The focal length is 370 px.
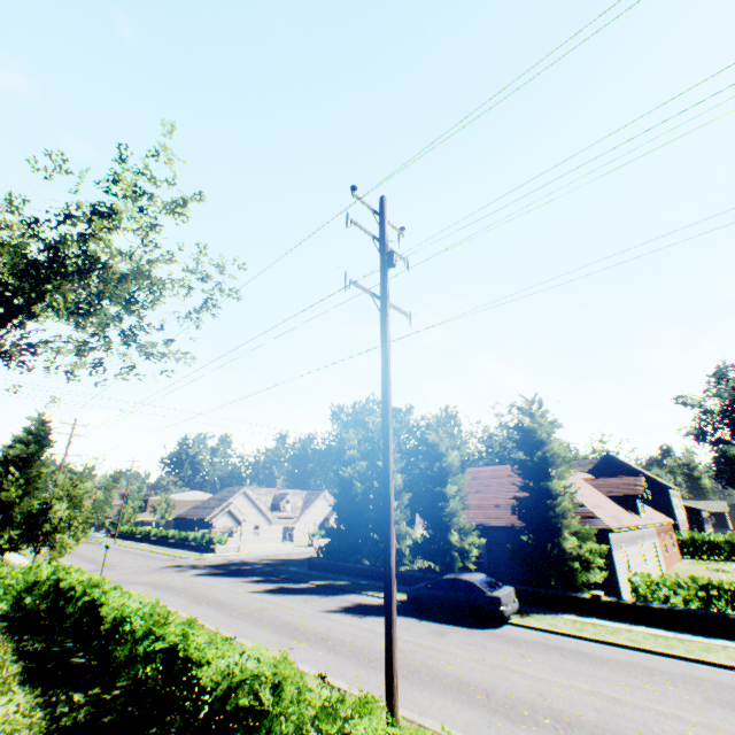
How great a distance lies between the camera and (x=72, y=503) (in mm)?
21453

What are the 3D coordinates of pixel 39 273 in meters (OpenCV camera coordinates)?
(-13.86, -3.96, 15.53)

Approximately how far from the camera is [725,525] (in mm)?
79625

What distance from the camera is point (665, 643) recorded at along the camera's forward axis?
12.5 meters

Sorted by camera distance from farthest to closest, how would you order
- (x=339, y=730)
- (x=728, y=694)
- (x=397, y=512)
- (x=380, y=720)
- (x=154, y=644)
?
(x=397, y=512) > (x=728, y=694) > (x=154, y=644) > (x=380, y=720) > (x=339, y=730)

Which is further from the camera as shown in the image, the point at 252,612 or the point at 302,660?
the point at 252,612

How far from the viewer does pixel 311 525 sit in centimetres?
5997

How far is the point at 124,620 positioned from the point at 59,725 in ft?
8.46

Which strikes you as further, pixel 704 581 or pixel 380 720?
pixel 704 581

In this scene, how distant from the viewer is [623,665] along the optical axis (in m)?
11.0

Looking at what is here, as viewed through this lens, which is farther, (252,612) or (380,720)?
(252,612)

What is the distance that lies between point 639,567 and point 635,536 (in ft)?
6.79

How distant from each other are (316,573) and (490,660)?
58.9 ft

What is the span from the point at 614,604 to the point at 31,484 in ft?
137

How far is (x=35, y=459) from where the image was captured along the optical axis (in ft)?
101

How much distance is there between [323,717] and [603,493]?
31.9 metres

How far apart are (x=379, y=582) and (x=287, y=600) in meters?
6.58

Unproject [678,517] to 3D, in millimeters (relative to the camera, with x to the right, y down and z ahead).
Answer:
(35424, 17090, 41906)

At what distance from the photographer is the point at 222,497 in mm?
53000

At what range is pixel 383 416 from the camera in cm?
760

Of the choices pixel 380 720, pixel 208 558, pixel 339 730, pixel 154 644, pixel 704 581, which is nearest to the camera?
pixel 339 730

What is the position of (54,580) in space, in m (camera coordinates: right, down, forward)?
(-14.09, 9.59, 16.55)

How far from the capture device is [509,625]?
1492 cm
